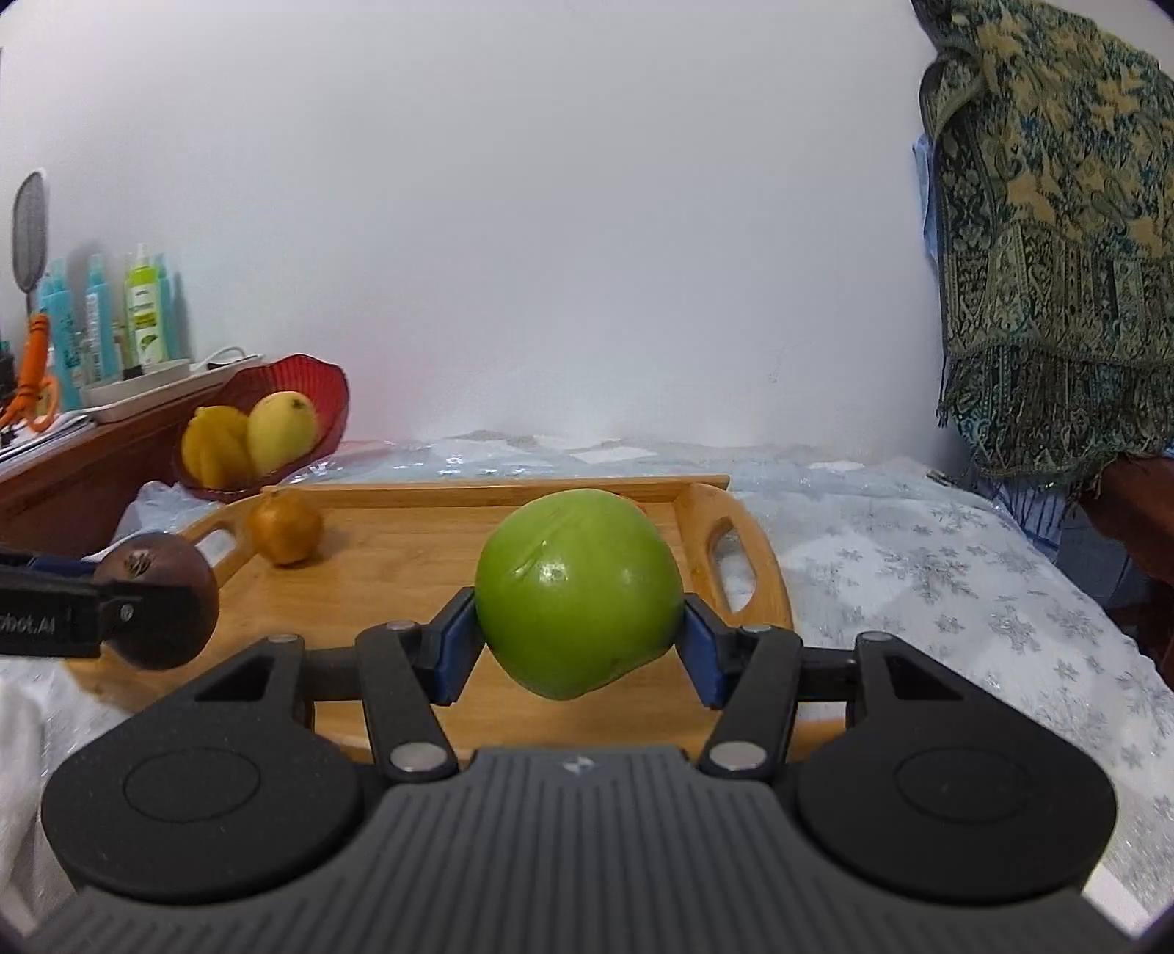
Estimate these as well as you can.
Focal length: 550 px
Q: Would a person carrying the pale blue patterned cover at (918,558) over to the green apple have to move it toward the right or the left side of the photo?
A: Left
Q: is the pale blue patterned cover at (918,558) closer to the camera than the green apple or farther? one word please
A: Farther
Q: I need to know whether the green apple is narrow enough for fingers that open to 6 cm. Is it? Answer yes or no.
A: Yes
